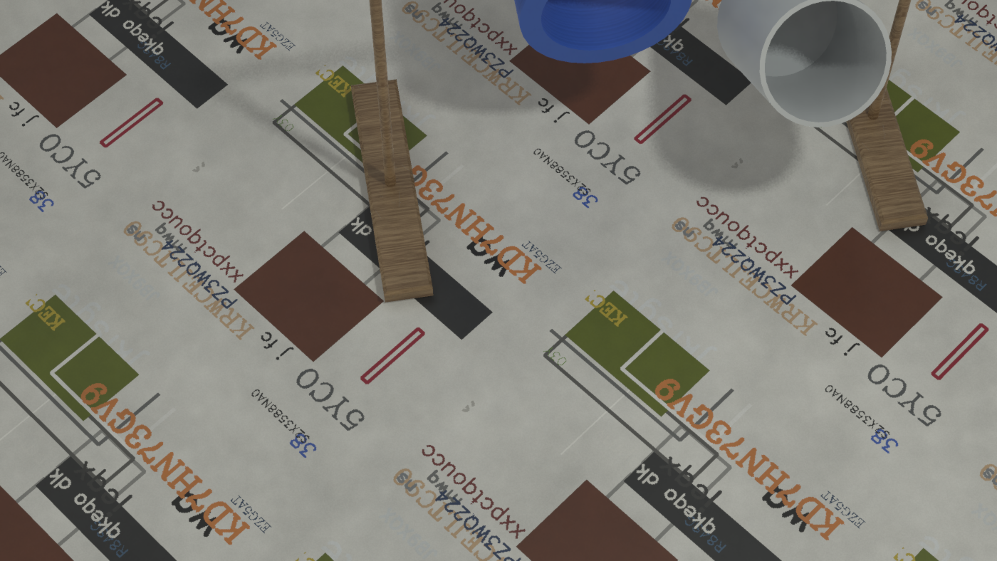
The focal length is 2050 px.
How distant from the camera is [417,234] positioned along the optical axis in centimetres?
127.8

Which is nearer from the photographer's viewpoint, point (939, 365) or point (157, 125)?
point (939, 365)

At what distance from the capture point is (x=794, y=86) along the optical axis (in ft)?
4.044

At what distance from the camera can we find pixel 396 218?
1284 mm

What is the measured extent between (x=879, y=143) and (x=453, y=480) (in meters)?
0.355

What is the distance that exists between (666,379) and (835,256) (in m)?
0.140

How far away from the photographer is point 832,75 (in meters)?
1.223

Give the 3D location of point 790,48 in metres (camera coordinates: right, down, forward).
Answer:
(0.177, -0.141, 1.247)

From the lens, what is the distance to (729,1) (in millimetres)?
1219

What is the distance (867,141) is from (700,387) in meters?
0.206

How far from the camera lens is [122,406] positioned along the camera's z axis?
1232 millimetres

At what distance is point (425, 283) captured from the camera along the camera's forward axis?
1.261 metres

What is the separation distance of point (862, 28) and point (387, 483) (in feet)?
1.263

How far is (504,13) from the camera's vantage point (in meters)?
1.379

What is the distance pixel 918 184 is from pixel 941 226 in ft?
0.110

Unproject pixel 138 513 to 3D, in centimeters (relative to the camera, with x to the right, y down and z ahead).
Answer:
(-21.0, 13.6, 119.7)

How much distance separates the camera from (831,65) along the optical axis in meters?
1.232

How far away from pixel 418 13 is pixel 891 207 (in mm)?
341

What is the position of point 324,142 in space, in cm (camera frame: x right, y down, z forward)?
(-11.3, -8.9, 132.7)
